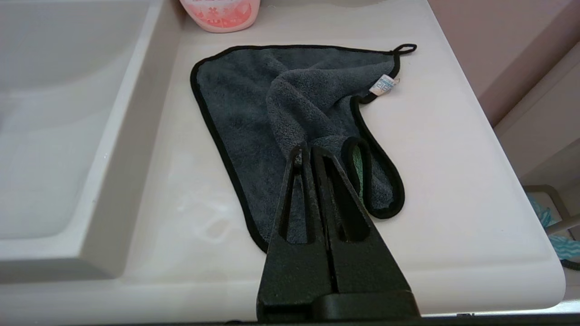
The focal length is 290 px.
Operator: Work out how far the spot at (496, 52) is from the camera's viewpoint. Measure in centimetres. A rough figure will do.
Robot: 53 centimetres.
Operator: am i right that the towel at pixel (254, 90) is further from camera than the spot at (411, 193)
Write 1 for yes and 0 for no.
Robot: 1
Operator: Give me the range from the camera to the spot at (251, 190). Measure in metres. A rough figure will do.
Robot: 0.28 metres.
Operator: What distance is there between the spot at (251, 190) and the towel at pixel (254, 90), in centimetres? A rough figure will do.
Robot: 12 centimetres.
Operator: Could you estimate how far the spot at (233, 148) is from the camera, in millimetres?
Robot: 306 millimetres.
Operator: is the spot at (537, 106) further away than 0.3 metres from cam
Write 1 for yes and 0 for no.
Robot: 1
